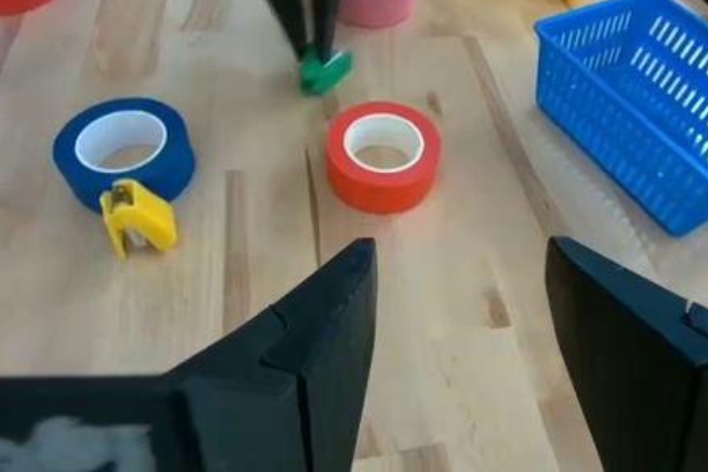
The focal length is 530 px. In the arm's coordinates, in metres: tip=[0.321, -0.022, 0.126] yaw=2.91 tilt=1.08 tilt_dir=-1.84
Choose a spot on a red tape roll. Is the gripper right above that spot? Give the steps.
Red tape roll: at (381, 189)
Going straight down, the gripper lands at: (424, 448)
Error right in the picture ≈ -0.024 m
Error up in the picture ≈ 0.114 m
Picture right, in the arm's axes = (cos(yaw), sin(yaw)) = (cos(2.91), sin(2.91)) = (-0.973, 0.230)
Picture up, in the arm's axes = (-sin(yaw), cos(yaw)) = (-0.230, -0.973)
Move = error right · picture right + error up · picture up = -0.024 · (-0.973, 0.230) + 0.114 · (-0.230, -0.973) = (-0.003, -0.116) m
Target = tip + move = (0.321, -0.022) + (-0.003, -0.116) = (0.318, -0.138) m
Distance to move = √((-0.003)² + (-0.116)²) = 0.116 m
Lined up (within 0.02 m)? 0.116 ≥ 0.02, so no
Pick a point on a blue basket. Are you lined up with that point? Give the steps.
Blue basket: at (699, 127)
Going straight down, the gripper lands at: (424, 448)
Error right in the picture ≈ 0.184 m
Error up in the picture ≈ 0.202 m
Picture right, in the arm's axes = (cos(yaw), sin(yaw)) = (cos(2.91), sin(2.91)) = (-0.973, 0.230)
Picture up, in the arm's axes = (-sin(yaw), cos(yaw)) = (-0.230, -0.973)
Move = error right · picture right + error up · picture up = 0.184 · (-0.973, 0.230) + 0.202 · (-0.230, -0.973) = (-0.225, -0.154) m
Target = tip + move = (0.321, -0.022) + (-0.225, -0.154) = (0.096, -0.176) m
Distance to move = √((-0.225)² + (-0.154)²) = 0.273 m
Lined up (within 0.02 m)? 0.273 ≥ 0.02, so no
